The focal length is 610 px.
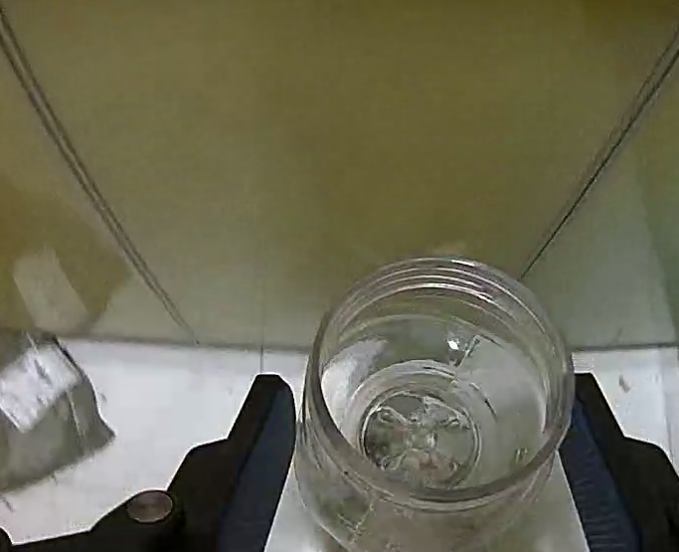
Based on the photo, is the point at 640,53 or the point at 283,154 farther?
the point at 283,154

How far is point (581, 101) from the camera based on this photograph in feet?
0.970

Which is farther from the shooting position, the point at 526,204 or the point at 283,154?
the point at 526,204

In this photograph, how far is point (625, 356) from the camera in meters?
0.787

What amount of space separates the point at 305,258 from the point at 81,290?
0.263 metres

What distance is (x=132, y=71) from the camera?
0.285 meters

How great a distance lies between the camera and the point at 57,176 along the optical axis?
388mm

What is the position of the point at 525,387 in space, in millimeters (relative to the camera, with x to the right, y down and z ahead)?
(41, 26, 132)

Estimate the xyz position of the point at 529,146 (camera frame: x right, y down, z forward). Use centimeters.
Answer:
(11.0, -7.5, 33.8)

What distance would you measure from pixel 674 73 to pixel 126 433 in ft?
2.416

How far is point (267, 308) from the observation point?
2.088 feet

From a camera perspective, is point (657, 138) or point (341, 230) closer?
point (657, 138)

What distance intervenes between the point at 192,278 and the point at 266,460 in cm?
47.4

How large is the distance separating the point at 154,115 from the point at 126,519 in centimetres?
28.3

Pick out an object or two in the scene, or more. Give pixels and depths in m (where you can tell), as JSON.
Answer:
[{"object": "crumpled grey wrapper", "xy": [27, 402], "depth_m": 0.701}, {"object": "pale green cabinet", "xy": [347, 73], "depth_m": 0.286}, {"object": "clear glass jar", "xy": [433, 410]}]

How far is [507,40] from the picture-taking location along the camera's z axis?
256 millimetres

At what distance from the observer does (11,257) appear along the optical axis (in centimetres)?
52.5

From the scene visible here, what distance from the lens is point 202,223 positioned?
450 mm
